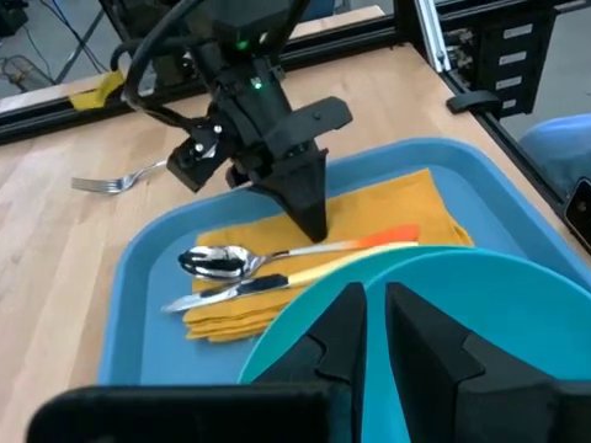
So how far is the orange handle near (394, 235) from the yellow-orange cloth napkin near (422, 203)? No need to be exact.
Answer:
Around 2 in.
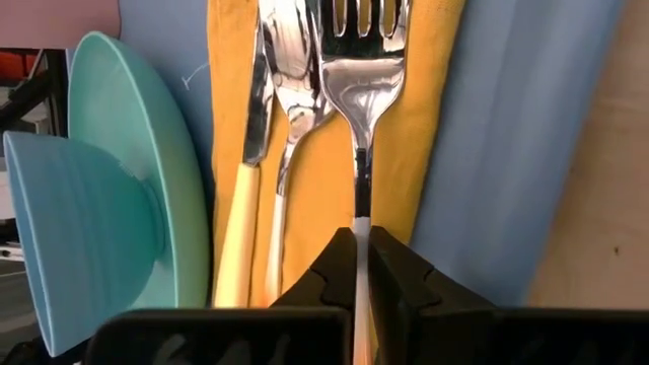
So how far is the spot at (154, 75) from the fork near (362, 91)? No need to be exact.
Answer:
Around 6 in.
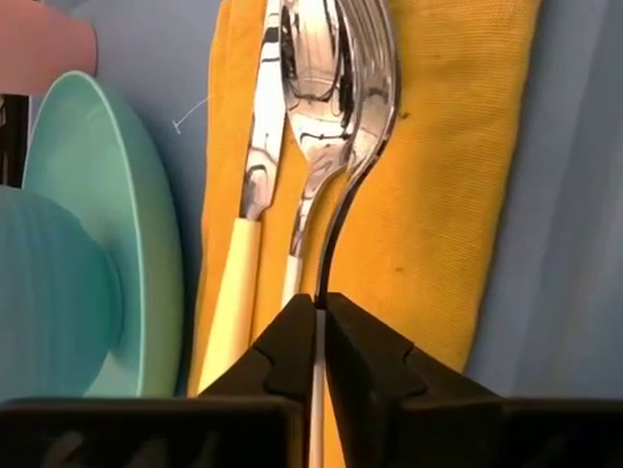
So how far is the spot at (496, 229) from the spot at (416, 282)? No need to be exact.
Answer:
Around 1 in.
